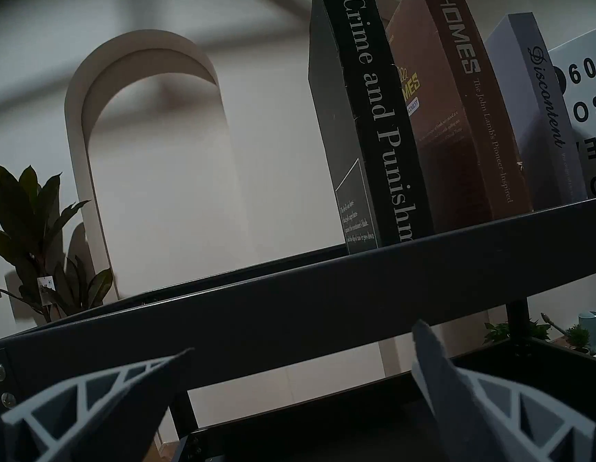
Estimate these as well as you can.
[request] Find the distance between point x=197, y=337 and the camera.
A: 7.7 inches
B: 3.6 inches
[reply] A
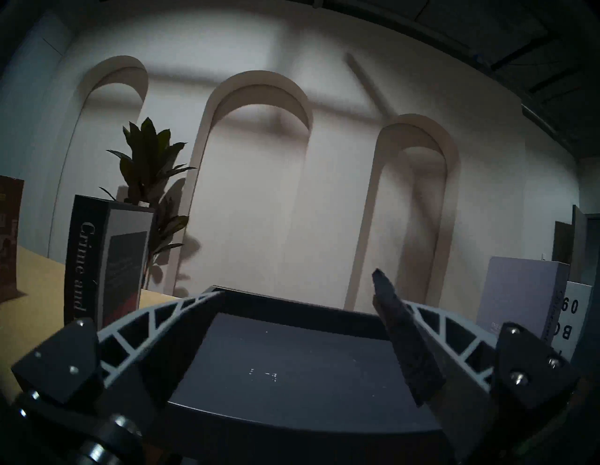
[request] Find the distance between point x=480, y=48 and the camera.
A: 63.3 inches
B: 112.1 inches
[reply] B
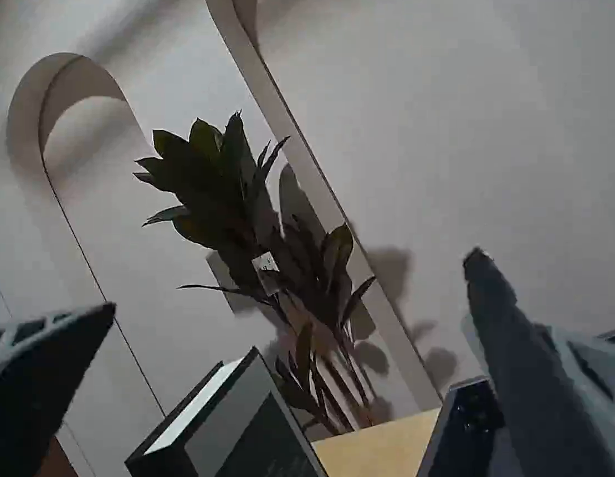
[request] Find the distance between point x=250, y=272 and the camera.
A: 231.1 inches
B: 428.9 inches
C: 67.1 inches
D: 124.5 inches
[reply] C
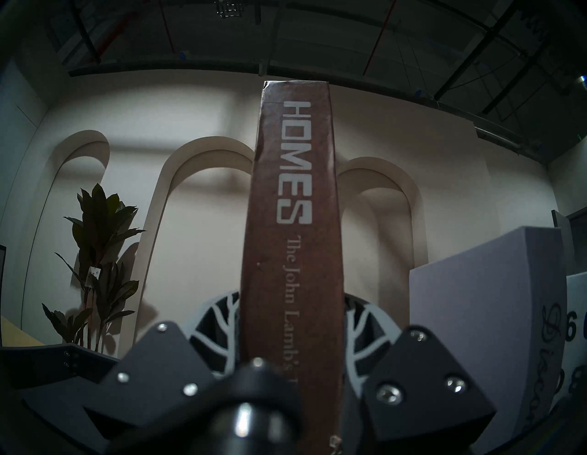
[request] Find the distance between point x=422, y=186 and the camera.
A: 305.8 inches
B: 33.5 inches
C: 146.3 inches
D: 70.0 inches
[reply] D
